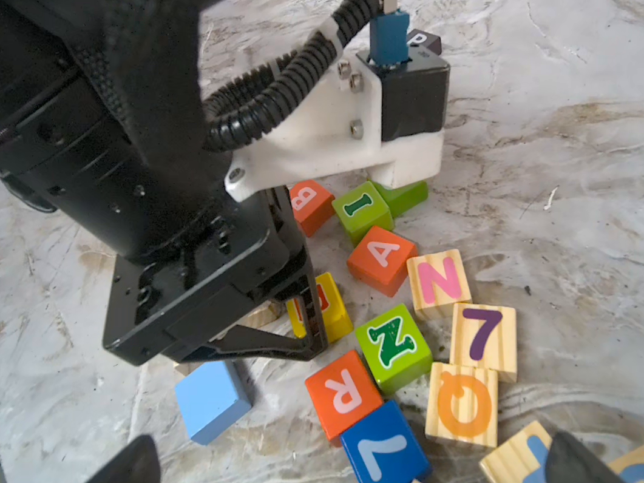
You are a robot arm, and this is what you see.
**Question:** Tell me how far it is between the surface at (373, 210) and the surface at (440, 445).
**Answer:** 12.2 cm

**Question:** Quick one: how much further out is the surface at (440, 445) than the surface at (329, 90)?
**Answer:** 3.2 cm

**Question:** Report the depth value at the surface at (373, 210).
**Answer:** 24.6 cm

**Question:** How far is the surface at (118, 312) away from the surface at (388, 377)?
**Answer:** 11.4 cm

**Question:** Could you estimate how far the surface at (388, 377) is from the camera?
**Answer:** 18.8 cm

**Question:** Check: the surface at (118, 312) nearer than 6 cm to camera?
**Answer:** no

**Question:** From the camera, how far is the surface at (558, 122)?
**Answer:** 26.3 cm

